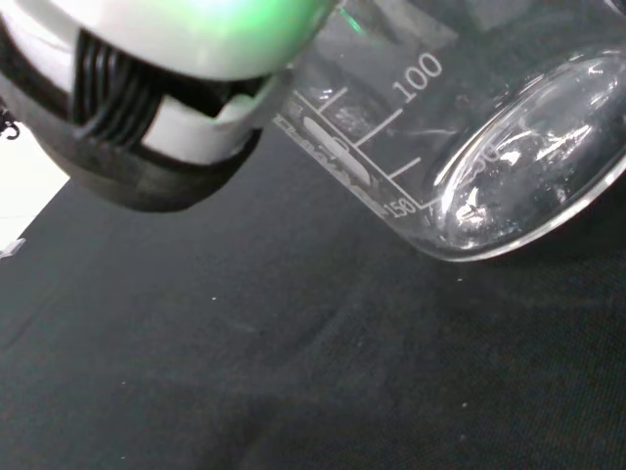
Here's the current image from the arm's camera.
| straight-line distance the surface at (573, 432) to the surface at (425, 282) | 5.4 centimeters |
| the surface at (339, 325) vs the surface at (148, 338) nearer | The surface at (339, 325) |
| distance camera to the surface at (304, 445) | 13.3 centimeters |
